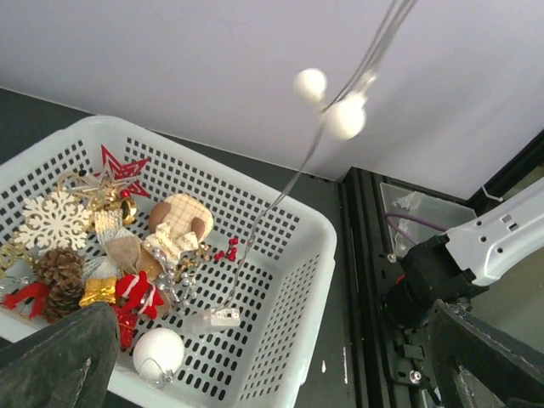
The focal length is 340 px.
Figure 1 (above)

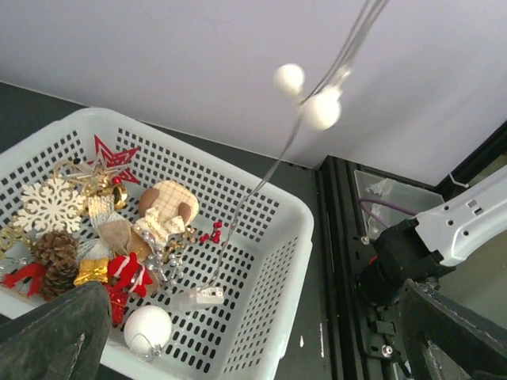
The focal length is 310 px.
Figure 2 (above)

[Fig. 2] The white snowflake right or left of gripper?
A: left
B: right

A

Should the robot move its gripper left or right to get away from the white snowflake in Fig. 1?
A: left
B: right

B

